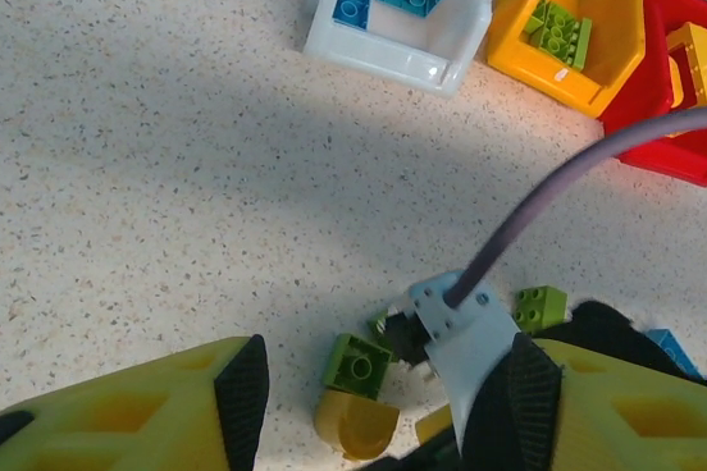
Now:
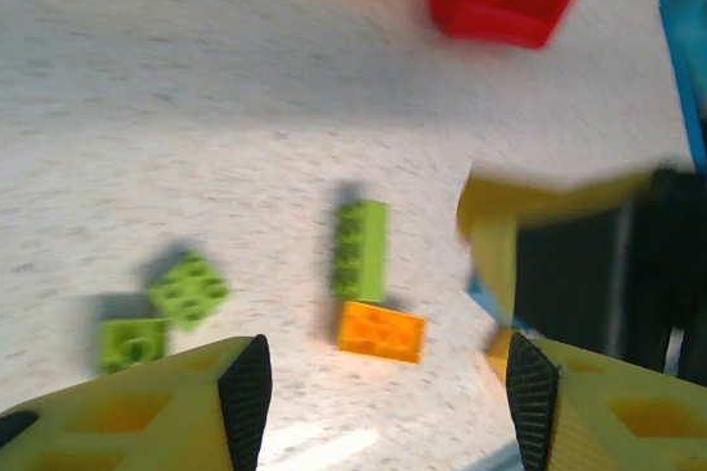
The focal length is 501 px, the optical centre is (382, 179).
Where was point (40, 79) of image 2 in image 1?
[328, 151]
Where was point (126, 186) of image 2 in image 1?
[368, 237]
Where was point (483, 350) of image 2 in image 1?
hidden
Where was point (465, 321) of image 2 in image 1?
hidden
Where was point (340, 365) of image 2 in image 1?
hidden
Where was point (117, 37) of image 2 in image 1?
[378, 129]
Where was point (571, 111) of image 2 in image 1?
out of view
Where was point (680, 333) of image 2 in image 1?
out of view
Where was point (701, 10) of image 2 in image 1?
moved
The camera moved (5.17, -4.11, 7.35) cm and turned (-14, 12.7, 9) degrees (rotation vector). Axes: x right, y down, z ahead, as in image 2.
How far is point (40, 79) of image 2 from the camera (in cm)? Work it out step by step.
Match in image 1: (328, 151)
Lens distortion: small
With the camera's turn undone = (328, 151) rotated by (14, -12.7, -9) degrees = (191, 38)
Parallax in x = 191 - 40 = 151 px
Pixels from centre = 191 - 382 = -191 px
Depth = (focal length * move right - pixels from centre * move ahead) / parallax = (501 * 5.17 - (-191) * 7.35) / 151 = (2590.17 - (-1403.85)) / 151 = 3994.02 / 151 = 26.5 cm
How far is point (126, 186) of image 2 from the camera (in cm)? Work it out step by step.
Match in image 1: (368, 237)
Lens distortion: small
With the camera's turn undone = (368, 237) rotated by (14, -12.7, -9) degrees = (254, 124)
Parallax in x = 254 - 126 = 128 px
Pixels from centre = 254 - 382 = -128 px
Depth = (focal length * move right - pixels from centre * move ahead) / parallax = (501 * 5.17 - (-128) * 7.35) / 128 = (2590.17 - (-940.8)) / 128 = 3530.97 / 128 = 27.6 cm
